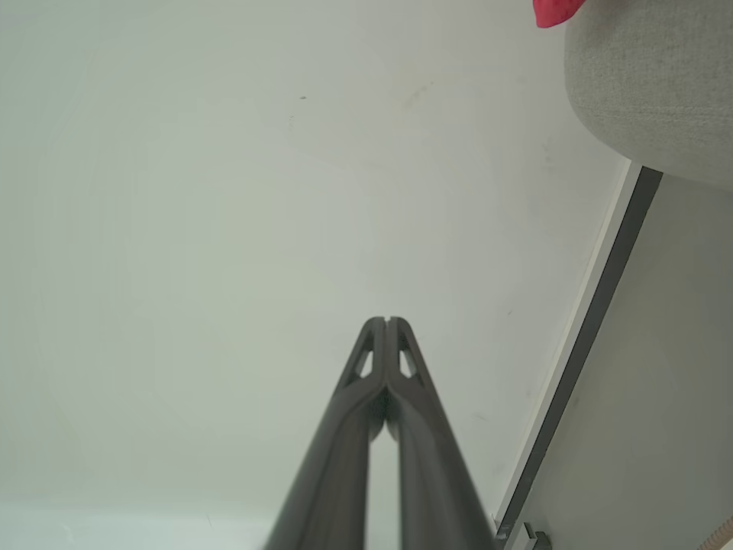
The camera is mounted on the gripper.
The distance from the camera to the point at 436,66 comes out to 54.5 cm.
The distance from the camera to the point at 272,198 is 62.7 cm.
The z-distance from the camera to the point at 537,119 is 57.2 cm.
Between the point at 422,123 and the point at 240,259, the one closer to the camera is the point at 422,123.
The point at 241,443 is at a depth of 86.0 cm.
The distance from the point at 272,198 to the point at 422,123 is 26.5 cm.
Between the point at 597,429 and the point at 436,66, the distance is 72.8 cm.
